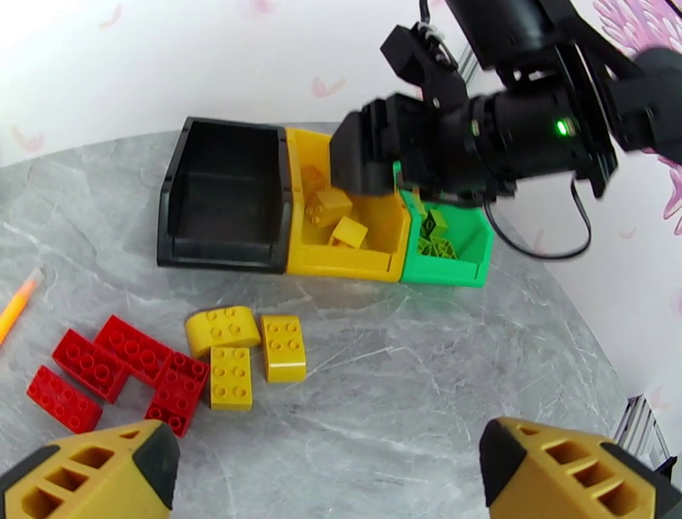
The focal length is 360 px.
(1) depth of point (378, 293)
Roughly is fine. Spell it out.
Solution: thirty-nine centimetres
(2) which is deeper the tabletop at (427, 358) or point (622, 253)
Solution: point (622, 253)
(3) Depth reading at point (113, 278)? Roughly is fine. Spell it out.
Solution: thirty centimetres
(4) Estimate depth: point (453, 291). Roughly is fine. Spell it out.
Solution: forty-two centimetres
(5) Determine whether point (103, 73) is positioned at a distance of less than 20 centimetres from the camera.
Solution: no
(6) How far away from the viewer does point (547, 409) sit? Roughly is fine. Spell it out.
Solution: thirty-five centimetres
